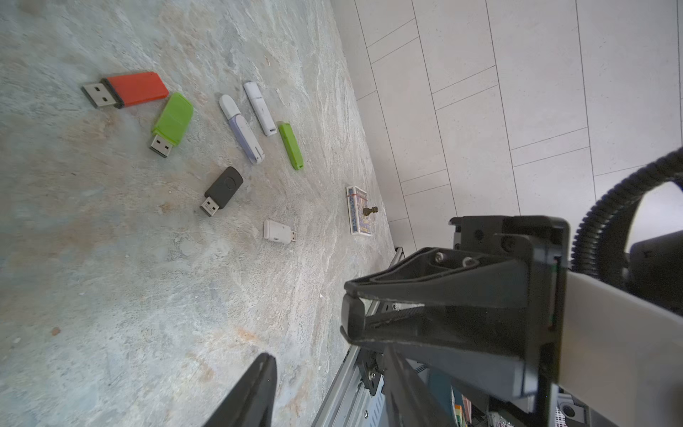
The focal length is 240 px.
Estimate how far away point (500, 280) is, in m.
0.113
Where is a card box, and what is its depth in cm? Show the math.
Location: (358, 210)
Edges: (355, 186), (361, 234)
Span in pixels = √((361 - 355)² + (234 - 186)²) = 48 px
True span ≈ 8.4 cm
Depth = focal length × true span / span in pixels = 240 × 8.4 / 48 = 42.0 cm
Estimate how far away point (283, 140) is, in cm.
30.6
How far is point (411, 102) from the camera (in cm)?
58.4
